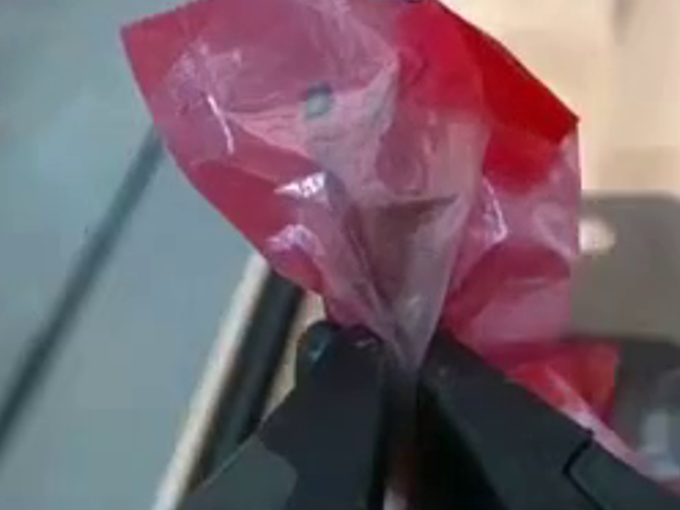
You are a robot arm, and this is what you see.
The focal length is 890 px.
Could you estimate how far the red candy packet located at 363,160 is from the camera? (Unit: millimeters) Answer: Looks like 98 millimeters.
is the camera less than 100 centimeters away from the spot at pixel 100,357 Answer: no
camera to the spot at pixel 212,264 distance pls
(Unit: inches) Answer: Close to 71.9 inches.
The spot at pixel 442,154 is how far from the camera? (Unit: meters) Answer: Close to 0.101 meters.
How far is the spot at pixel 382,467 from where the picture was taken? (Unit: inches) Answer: Close to 3.1 inches.
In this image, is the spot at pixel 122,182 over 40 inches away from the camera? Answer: yes
